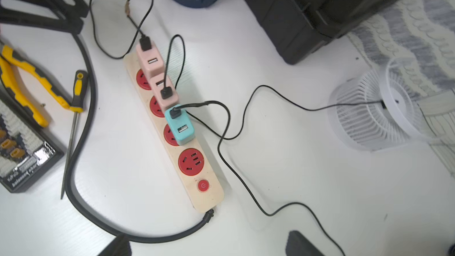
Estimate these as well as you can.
(1) With 30 cm more along my pointing direction, would I still be short of the power strip at pixel (187, 156)?
Solution: no
(2) Find the left/right offset of the power strip at pixel (187, 156) relative to the tips of the gripper. [centimeters]
Solution: 3.0 left
(3) from the fingertips, is the white desk fan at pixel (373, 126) under 76 cm away
Solution: yes
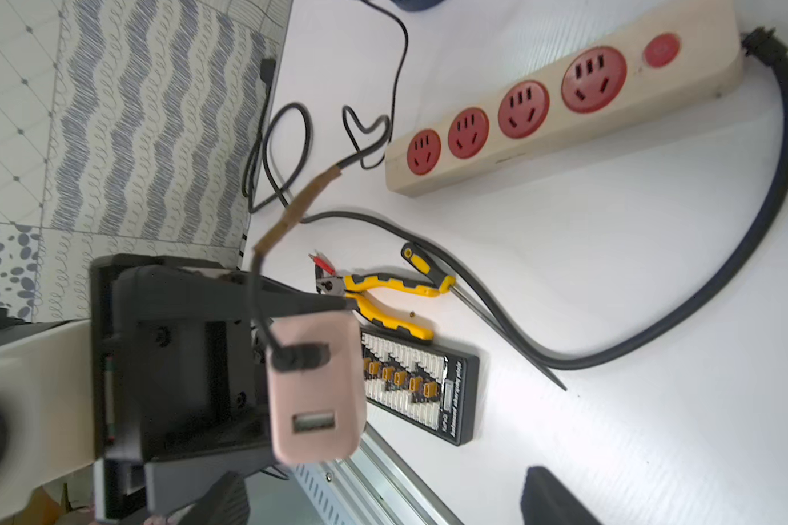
(4) With 10 cm more along my pointing direction, would I still be short of the cream power strip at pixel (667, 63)?
Solution: yes
(5) Find the left/right offset of the cream power strip relative to the tips of the gripper. [centimeters]
Solution: 15.6 right
(6) from the fingertips, is the pink plug adapter under 2 cm away
Solution: no
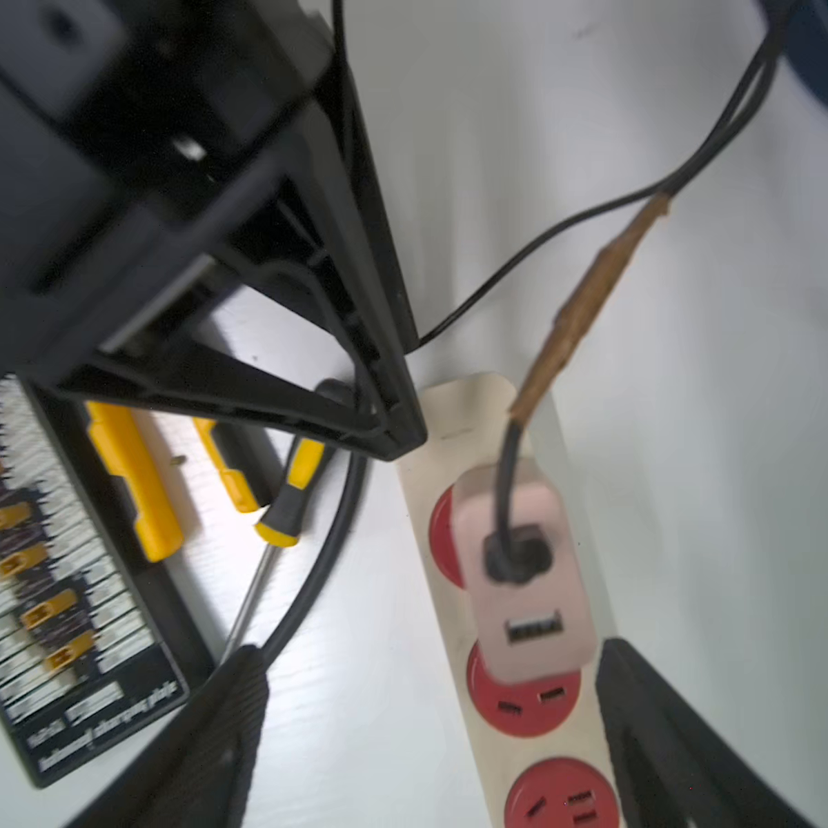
(7) With 0.99 cm more along my pointing direction, would I still be short of the power strip at pixel (547, 771)?
Solution: yes
(8) Find the left/right offset of the power strip at pixel (547, 771) relative to the tips of the gripper. [centimeters]
Solution: 3.9 right
